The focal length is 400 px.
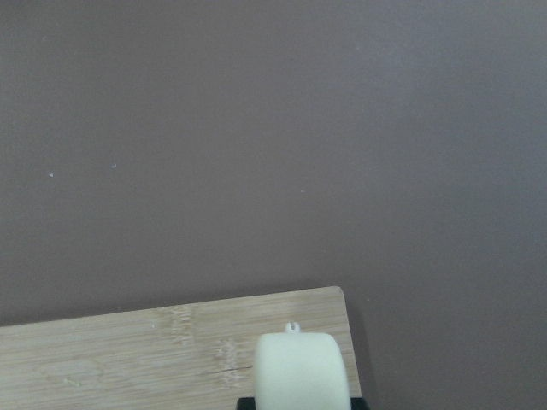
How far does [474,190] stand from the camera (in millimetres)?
257

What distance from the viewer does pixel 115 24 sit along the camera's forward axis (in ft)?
0.909

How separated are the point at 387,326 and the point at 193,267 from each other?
0.376ft

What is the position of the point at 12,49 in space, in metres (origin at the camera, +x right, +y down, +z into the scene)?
(-0.174, -0.105, 0.263)

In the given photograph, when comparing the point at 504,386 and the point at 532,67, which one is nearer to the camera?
the point at 504,386

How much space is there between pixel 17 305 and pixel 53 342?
3.9 centimetres

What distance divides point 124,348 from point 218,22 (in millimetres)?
223

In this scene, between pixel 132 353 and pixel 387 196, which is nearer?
pixel 132 353

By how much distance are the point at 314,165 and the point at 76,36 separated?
0.185 m

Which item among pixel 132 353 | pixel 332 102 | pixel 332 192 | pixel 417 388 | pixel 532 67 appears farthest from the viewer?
pixel 532 67

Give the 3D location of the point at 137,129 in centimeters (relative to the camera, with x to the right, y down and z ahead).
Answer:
(-8.7, -4.9, 25.2)

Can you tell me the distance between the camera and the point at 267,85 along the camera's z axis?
0.270 meters

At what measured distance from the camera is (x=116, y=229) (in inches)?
9.05

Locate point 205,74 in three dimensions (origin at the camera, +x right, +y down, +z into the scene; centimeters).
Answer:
(-4.6, -9.0, 26.9)

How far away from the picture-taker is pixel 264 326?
0.202m

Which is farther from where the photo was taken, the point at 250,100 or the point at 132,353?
the point at 250,100

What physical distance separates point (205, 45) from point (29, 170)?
0.458 ft

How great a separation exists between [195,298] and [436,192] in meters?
0.163

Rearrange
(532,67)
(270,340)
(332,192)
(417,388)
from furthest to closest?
(532,67) > (332,192) > (417,388) > (270,340)

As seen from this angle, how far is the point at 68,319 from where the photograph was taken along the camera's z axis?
196 mm

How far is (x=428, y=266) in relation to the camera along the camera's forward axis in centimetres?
23.8

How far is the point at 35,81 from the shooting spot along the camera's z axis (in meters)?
0.257

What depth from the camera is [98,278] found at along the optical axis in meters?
0.220
